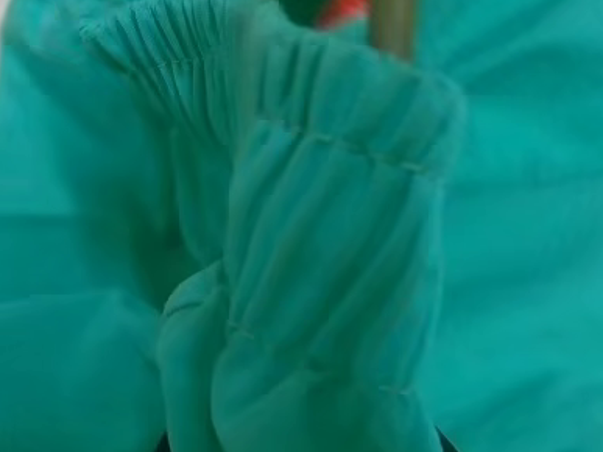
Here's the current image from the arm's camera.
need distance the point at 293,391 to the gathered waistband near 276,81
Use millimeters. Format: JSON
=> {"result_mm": 32}
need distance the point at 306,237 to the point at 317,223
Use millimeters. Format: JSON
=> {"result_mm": 2}
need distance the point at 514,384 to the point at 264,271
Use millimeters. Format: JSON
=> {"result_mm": 62}
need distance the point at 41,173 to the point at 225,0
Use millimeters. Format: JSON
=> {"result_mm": 53}
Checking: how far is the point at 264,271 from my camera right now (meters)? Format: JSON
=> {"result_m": 0.064}
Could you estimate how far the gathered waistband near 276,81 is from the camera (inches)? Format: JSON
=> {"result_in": 2.5}
